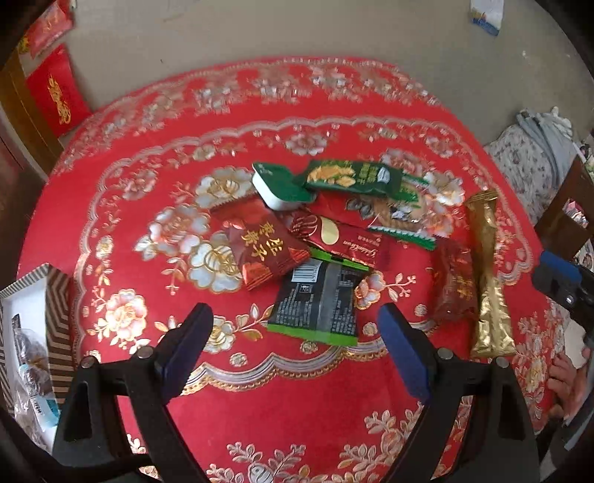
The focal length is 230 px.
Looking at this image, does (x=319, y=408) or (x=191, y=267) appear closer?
(x=319, y=408)

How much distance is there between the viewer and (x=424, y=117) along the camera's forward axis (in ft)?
0.980

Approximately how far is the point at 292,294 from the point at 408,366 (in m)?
0.097

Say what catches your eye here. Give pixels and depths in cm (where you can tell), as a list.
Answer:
- striped box (55, 297)
- small green-lidded tub (277, 185): 18.0 cm
- black packet (319, 301): 14.8 cm
- long green packet (352, 178): 18.7 cm
- dark red packet (264, 245): 16.4 cm

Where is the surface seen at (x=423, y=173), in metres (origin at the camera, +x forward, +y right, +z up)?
(0.234, 0.155, 0.086)

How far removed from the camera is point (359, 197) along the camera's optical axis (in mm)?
213

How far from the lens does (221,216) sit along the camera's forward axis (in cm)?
17.8

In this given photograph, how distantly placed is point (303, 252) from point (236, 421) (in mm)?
138

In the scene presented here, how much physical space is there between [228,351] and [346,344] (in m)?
0.084

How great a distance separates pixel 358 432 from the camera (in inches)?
4.81

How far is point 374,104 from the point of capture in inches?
11.91

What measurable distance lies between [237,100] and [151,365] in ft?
1.154

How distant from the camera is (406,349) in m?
0.077

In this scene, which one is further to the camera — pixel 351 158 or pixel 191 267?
pixel 351 158

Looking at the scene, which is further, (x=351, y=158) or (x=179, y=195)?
(x=351, y=158)

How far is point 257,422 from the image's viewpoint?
126 mm

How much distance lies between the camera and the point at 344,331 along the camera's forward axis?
143mm

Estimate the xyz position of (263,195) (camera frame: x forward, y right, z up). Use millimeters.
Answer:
(182, -25, 41)
